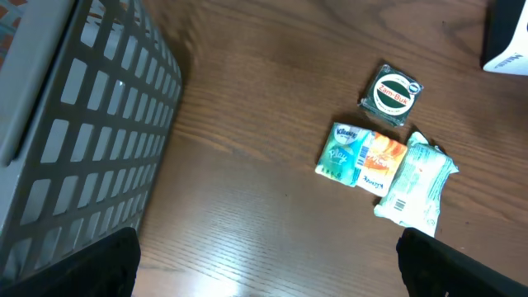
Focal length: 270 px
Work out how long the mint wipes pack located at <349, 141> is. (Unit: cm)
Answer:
7.4
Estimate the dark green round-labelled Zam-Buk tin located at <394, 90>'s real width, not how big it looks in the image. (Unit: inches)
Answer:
2.5
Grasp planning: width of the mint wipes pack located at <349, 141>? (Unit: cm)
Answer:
5.2
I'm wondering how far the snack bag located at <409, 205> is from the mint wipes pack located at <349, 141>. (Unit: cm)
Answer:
11.7
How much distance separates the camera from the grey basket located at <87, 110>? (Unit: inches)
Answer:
6.9
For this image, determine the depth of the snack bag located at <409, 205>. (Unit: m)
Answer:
0.348
